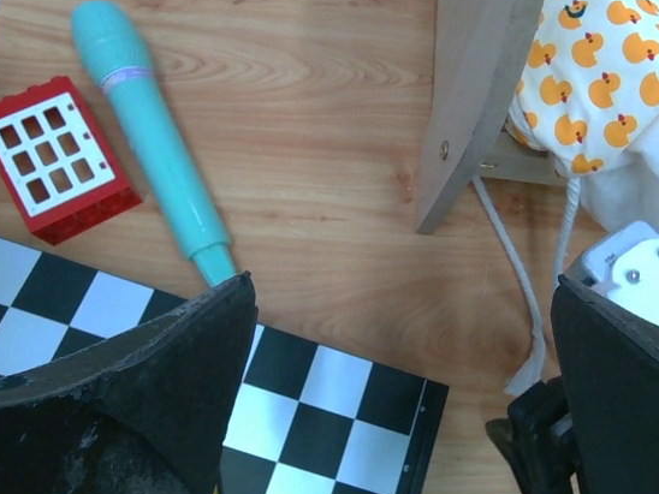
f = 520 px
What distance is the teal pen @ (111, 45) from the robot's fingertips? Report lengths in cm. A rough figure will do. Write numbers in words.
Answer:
Thirty-three centimetres
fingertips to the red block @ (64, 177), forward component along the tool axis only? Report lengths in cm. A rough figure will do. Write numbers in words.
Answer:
Fifteen centimetres
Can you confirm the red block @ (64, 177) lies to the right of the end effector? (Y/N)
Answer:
N
